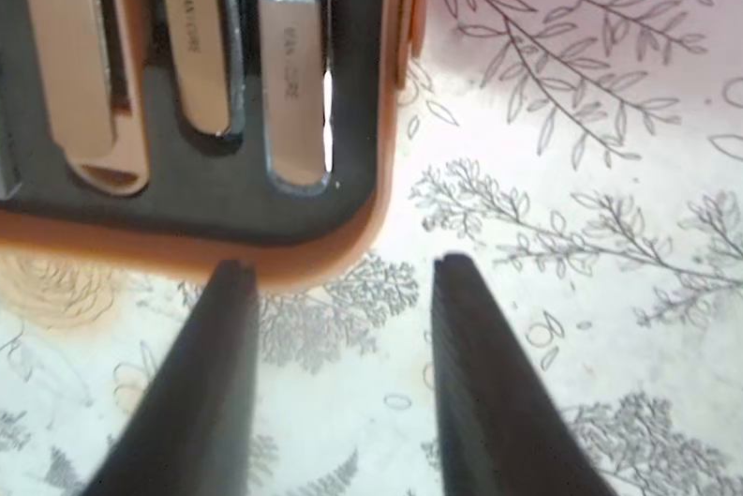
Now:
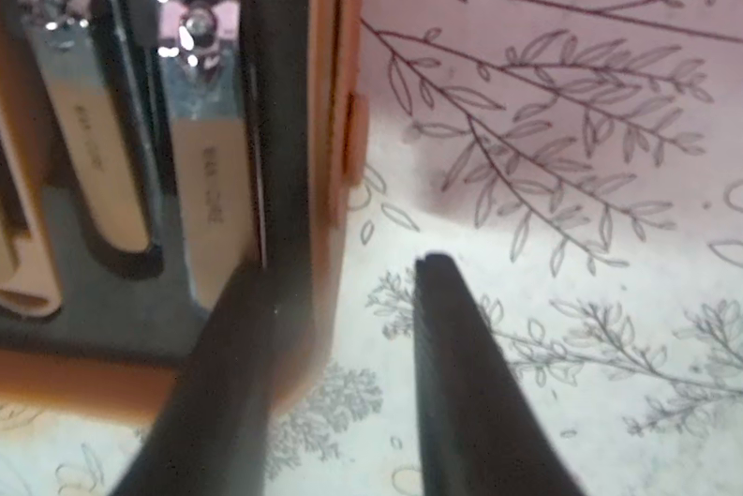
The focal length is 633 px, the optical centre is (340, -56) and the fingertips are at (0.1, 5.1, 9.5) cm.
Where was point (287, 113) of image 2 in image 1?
[360, 0]
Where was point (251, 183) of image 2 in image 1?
[322, 66]
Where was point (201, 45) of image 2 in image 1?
out of view
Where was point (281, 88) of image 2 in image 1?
out of view
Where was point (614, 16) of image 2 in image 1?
out of view
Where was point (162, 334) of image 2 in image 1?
[235, 208]
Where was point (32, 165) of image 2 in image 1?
[138, 46]
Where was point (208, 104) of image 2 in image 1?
out of view
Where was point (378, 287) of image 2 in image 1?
[421, 180]
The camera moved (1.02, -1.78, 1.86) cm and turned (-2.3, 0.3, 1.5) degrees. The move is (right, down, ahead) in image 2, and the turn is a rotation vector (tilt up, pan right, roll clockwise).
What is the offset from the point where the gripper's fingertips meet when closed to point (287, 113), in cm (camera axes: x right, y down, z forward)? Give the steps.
Match in image 1: (360, 0)
Lens distortion: small
Corrected for the turn = (360, 0) rotated by (2.3, -0.3, -1.5) degrees = (358, -26)
Shift in y = -26 - 113 = -139 px
Pixels from centre = -26 - (-56) = 30 px
Depth = (focal length × move down - pixels from centre × move ahead) / shift = (633 × (-1.78) - 30 × 1.86) / (-139) = (-1126.74 - 55.8) / (-139) = -1182.54 / (-139) = 8.5 cm
Right of the camera ≈ -0.7 cm
Down from the camera ≈ 2.1 cm
From the fingertips = (right, down, depth) - fingertips = (-0.7, 2.1, 8.5) - (0.1, 5.1, 9.5) = (-0.8, -3.0, -1.0) cm
Between the fingers? no
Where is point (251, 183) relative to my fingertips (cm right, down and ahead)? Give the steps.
Match in image 1: (322, 66)
Lens distortion: small
Corrected for the turn = (322, 66) rotated by (2.3, -0.3, -1.5) degrees = (322, 40)
Shift in y = 40 - 183 = -143 px
Pixels from centre = 40 - (-56) = 96 px
Depth = (focal length × move down - pixels from centre × move ahead) / shift = (633 × (-1.78) - 96 × 1.86) / (-143) = (-1126.74 - 178.56) / (-143) = -1305.3 / (-143) = 9.1 cm
Right of the camera ≈ -1.3 cm
Down from the camera ≈ 3.2 cm
From the fingertips = (right, down, depth) - fingertips = (-1.3, 3.2, 9.1) - (0.1, 5.1, 9.5) = (-1.4, -1.9, -0.4) cm
Between the fingers? maybe
